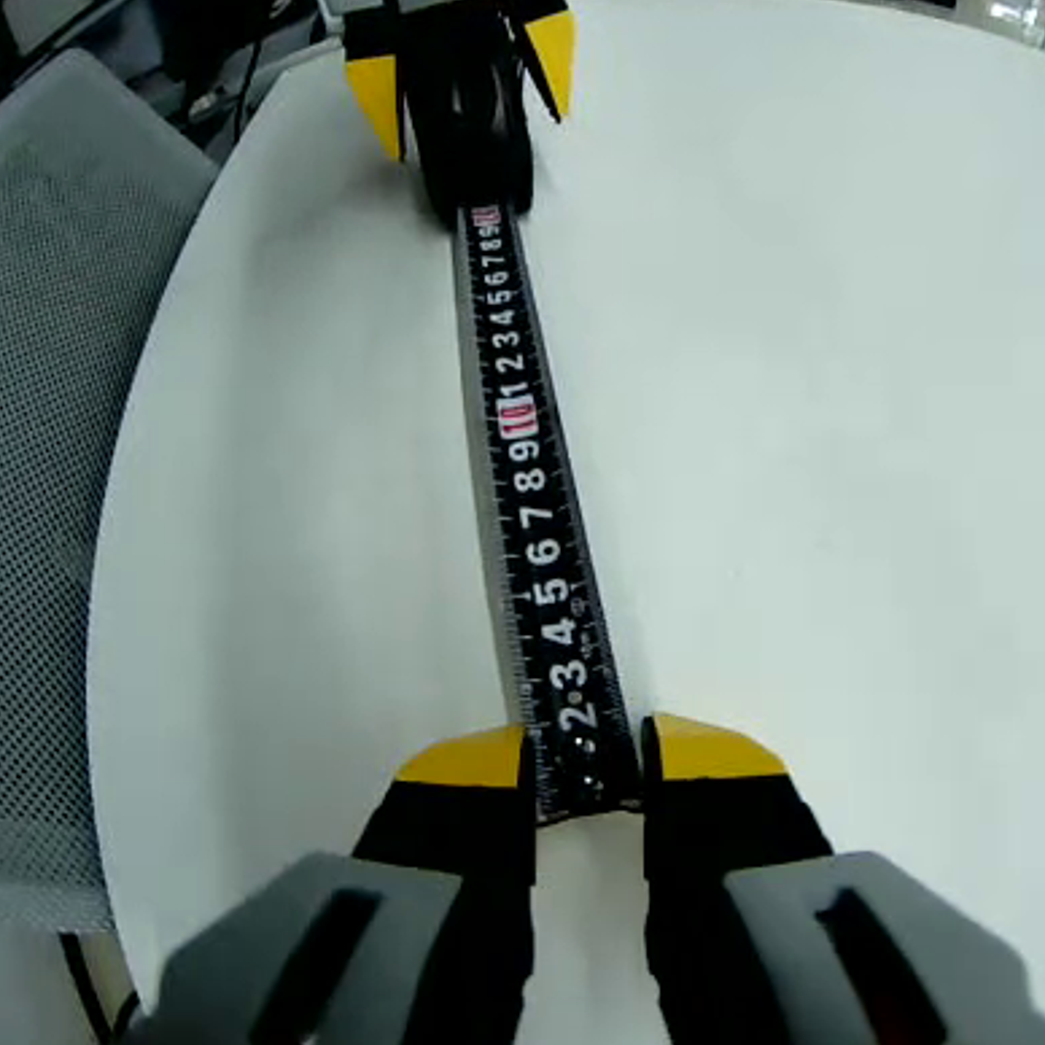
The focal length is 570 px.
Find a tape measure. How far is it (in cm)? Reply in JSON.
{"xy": [550, 623], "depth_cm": 12.6}
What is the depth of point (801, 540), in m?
0.152
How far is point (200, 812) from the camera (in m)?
0.113
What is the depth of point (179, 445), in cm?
17.7
